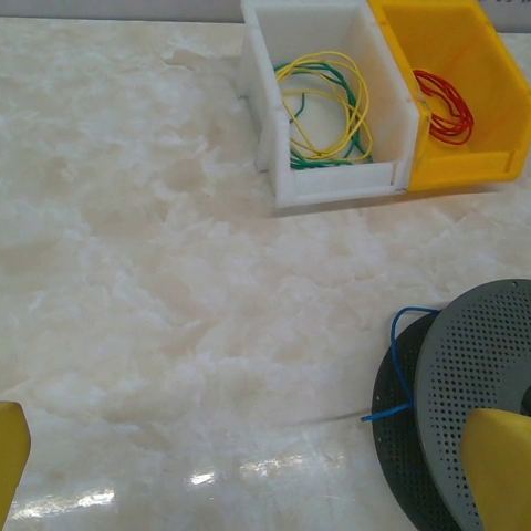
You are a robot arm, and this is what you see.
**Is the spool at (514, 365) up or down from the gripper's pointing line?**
It's down.

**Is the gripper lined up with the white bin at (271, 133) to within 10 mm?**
No

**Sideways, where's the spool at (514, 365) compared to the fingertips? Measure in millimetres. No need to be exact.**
It's 179 mm to the right.

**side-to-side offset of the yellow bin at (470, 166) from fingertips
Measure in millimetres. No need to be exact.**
Just about 203 mm to the right.

